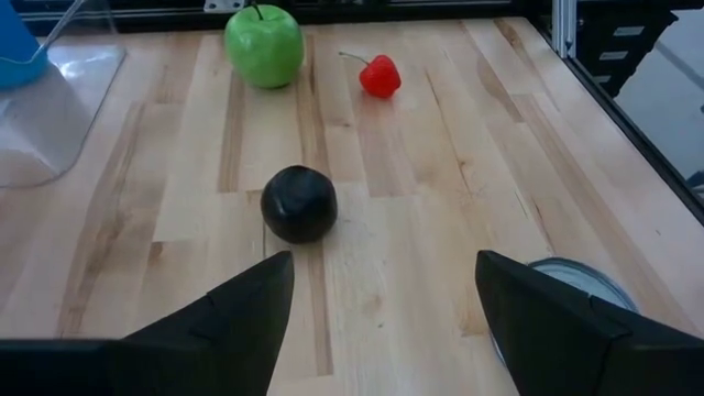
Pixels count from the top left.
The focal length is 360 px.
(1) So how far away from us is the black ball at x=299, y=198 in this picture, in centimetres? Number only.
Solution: 24.7
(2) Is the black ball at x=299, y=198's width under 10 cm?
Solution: yes
